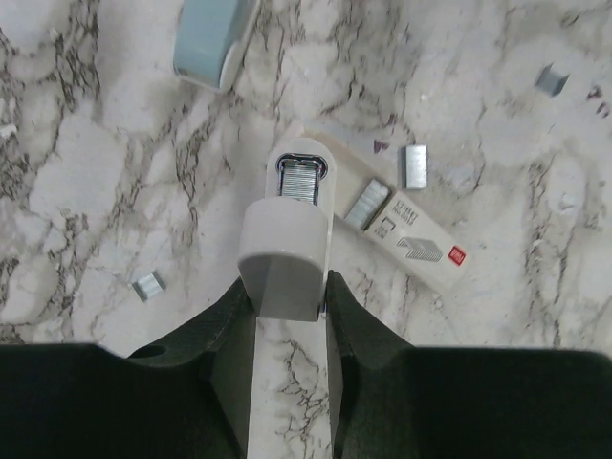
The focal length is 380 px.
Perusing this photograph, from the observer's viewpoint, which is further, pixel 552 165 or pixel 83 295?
pixel 552 165

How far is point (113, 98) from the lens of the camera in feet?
0.644

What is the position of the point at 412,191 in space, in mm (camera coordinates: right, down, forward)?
(59, -24, 214)

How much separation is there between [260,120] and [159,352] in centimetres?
15.7

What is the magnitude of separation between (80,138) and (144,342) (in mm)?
115

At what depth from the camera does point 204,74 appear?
177 mm

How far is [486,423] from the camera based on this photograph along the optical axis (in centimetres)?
3.0

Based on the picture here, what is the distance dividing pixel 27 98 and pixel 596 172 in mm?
324

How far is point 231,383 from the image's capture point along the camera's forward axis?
86mm

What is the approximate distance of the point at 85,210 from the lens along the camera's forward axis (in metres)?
0.198

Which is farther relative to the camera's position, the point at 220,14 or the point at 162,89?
the point at 162,89

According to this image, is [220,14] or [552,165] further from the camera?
[552,165]

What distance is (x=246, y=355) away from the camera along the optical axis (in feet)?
0.346

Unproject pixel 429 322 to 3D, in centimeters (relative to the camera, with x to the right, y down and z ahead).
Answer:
(7.1, 5.2, 22.0)

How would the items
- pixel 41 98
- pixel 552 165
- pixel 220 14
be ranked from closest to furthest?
pixel 220 14
pixel 41 98
pixel 552 165

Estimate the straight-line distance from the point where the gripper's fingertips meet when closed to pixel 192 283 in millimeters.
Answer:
80

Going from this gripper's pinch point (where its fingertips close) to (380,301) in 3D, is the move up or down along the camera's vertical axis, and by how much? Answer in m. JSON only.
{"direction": "down", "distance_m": 0.020}

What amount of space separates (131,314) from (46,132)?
105mm

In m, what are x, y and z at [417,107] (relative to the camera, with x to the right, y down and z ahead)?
(0.062, -0.072, 0.213)

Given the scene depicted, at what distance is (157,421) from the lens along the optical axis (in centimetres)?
5.3

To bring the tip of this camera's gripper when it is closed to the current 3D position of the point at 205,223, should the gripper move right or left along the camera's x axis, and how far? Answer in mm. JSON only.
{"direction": "left", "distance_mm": 50}

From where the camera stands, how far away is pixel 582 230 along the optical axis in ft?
0.743

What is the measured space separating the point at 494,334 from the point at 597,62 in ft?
0.570

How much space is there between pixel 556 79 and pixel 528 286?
12.4 centimetres

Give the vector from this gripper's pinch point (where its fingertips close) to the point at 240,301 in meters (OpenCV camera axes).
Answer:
(-0.013, 0.001, -0.039)

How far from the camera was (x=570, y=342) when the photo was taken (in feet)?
0.752

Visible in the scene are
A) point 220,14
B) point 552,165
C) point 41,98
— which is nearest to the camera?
point 220,14
